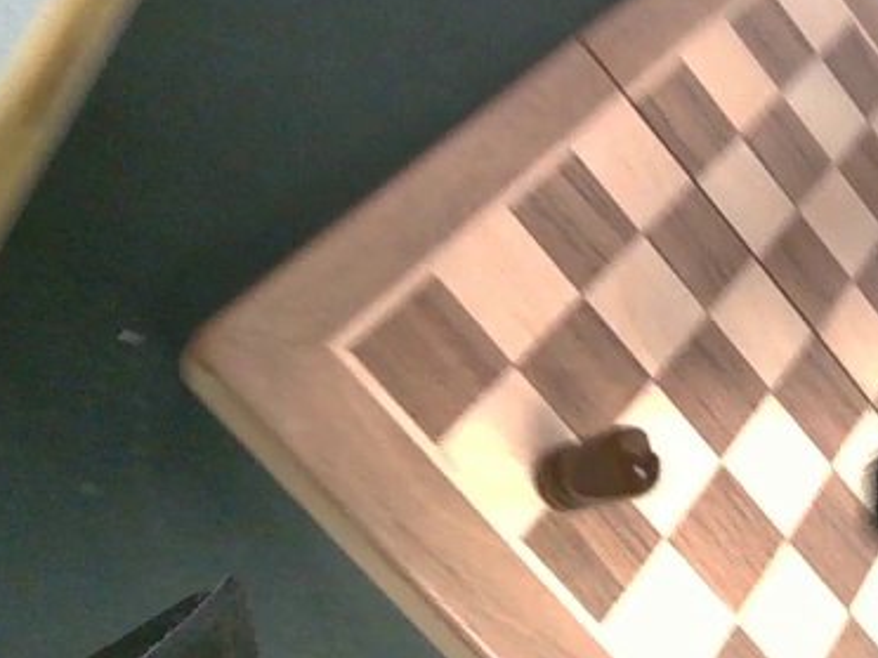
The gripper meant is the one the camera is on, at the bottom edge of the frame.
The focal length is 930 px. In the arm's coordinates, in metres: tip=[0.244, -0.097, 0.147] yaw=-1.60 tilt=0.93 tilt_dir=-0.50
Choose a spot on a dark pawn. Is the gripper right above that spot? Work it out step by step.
Dark pawn: pixel (610, 468)
Going straight down, the gripper lands at: (263, 649)
Error right in the picture: about 0.052 m
Error up in the picture: about 0.038 m
Picture right, in the arm's axes = (cos(yaw), sin(yaw)) = (cos(-1.60), sin(-1.60)) = (-0.029, -1.000)
Picture up, in the arm's axes = (-sin(yaw), cos(yaw)) = (1.000, -0.029)
Move = error right * picture right + error up * picture up = 0.052 * (-0.029, -1.000) + 0.038 * (1.000, -0.029) = (0.036, -0.053) m
Goal = tip + move = (0.244, -0.097) + (0.036, -0.053) = (0.280, -0.150) m
Length of the move = sqrt(0.036^2 + (-0.053)^2) = 0.064 m
Lined up (within 0.02 m)? 0.064 >= 0.02, so no
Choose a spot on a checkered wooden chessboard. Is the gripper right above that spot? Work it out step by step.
Checkered wooden chessboard: pixel (751, 262)
Going straight down, the gripper lands at: (263, 649)
Error right in the picture: about 0.126 m
Error up in the picture: about 0.115 m
Picture right, in the arm's axes = (cos(yaw), sin(yaw)) = (cos(-1.60), sin(-1.60)) = (-0.029, -1.000)
Picture up, in the arm's axes = (-sin(yaw), cos(yaw)) = (1.000, -0.029)
Move = error right * picture right + error up * picture up = 0.126 * (-0.029, -1.000) + 0.115 * (1.000, -0.029) = (0.111, -0.129) m
Goal = tip + move = (0.244, -0.097) + (0.111, -0.129) = (0.355, -0.226) m
Length of the move = sqrt(0.111^2 + (-0.129)^2) = 0.170 m
Lined up (within 0.02 m)? 0.170 >= 0.02, so no
